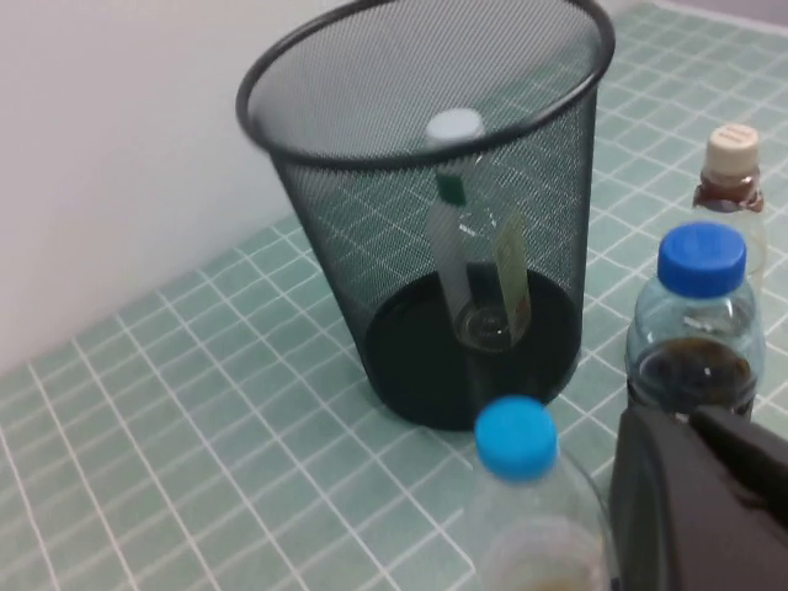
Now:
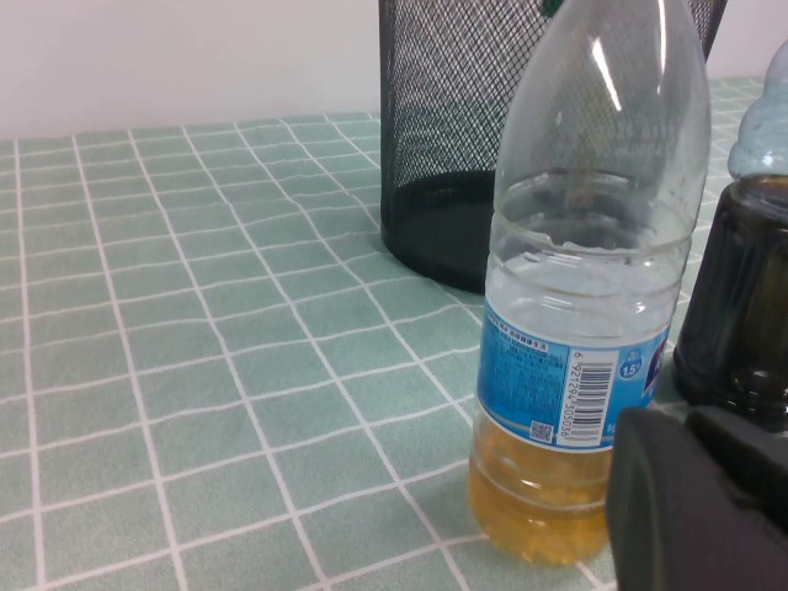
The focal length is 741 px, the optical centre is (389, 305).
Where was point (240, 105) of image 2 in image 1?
[201, 251]
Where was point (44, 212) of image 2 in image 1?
[94, 451]
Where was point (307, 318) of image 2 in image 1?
[341, 508]
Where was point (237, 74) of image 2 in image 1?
[189, 231]
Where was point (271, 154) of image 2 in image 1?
[247, 302]
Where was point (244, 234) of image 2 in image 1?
[261, 421]
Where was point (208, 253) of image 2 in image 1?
[241, 455]
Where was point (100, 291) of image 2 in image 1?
[176, 533]
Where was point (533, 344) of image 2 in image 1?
out of view
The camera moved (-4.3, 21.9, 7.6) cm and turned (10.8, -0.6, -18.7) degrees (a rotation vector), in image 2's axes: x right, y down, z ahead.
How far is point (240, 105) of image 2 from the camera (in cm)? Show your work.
Match in image 1: (201, 251)
Lens distortion: small
With the camera's turn undone = (201, 251) rotated by (-10.8, 0.6, 18.7) degrees = (214, 333)
Disparity in y = 333 - 105 = 228 px
Pixels from centre = 333 - 305 = 28 px
Depth = (focal length * move down - pixels from centre * move ahead) / disparity = (741 * 21.9 - 28 * 7.6) / 228 = (16227.9 - 212.8) / 228 = 16015.1 / 228 = 70.2 cm
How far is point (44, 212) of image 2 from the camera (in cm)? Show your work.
Match in image 1: (94, 451)
Lens distortion: small
With the camera's turn undone = (94, 451) rotated by (-10.8, 0.6, 18.7) degrees = (35, 492)
Disparity in y = 492 - 212 = 280 px
Pixels from centre = 492 - 305 = 187 px
Depth = (focal length * move down - pixels from centre * move ahead) / disparity = (741 * 21.9 - 187 * 7.6) / 280 = (16227.9 - 1421.2) / 280 = 14806.7 / 280 = 52.9 cm
